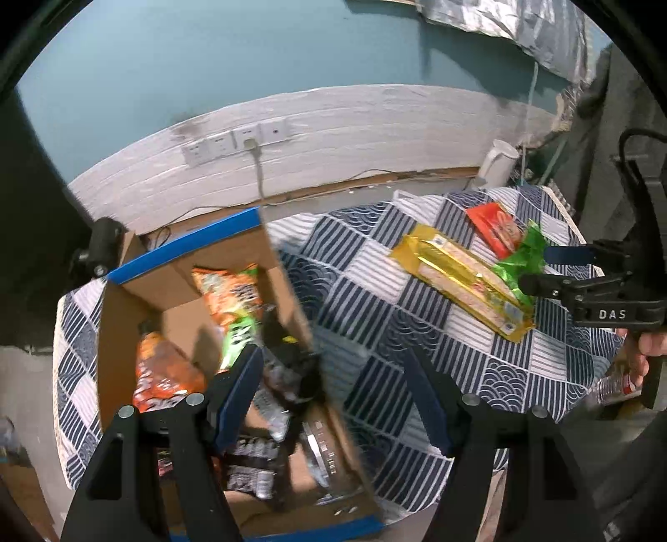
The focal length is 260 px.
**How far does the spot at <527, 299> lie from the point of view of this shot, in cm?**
approximately 28.1 centimetres

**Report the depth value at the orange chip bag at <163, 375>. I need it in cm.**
approximately 18.7 centimetres

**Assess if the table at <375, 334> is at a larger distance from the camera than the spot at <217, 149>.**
no

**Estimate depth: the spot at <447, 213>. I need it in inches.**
approximately 15.0 inches

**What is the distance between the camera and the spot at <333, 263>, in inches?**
approximately 12.9 inches

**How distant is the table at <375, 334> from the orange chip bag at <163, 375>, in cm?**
approximately 23.0 centimetres

